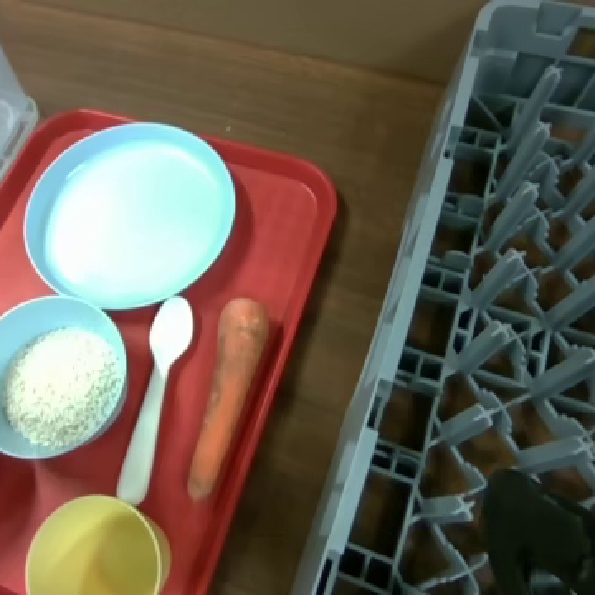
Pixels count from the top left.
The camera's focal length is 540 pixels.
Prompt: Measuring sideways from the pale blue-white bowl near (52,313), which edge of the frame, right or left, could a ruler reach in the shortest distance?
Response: Left

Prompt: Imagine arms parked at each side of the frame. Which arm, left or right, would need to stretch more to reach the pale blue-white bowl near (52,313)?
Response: Right

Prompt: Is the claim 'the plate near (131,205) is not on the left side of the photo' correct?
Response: No

